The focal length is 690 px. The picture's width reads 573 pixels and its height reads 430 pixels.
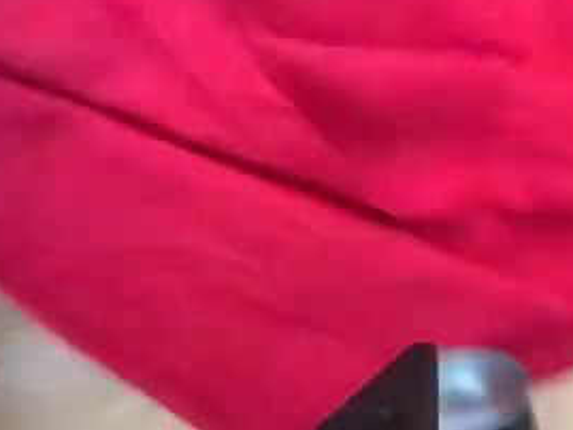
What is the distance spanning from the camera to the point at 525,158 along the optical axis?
19.4cm

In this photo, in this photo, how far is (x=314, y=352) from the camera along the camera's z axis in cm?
19.8

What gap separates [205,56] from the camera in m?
0.184

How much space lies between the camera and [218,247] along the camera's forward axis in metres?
0.191

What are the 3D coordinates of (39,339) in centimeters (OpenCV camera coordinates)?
(-6.7, 3.5, 20.9)

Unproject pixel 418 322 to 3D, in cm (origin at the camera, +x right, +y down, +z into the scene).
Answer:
(3.8, 3.1, 19.4)

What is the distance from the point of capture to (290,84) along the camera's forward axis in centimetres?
18.6

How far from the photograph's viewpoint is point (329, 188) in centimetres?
18.7

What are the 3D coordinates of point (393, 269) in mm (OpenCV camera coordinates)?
(30, 15, 190)

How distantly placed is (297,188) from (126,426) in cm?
9.0

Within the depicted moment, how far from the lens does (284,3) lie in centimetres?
19.1

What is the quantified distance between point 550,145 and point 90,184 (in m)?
0.125

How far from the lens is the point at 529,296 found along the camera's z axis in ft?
0.637

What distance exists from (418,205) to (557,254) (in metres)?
0.048

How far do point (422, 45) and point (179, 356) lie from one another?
0.109m

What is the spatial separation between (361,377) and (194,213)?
6.6 cm

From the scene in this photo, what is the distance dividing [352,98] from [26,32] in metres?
0.078

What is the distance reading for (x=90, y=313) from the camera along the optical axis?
0.622 feet
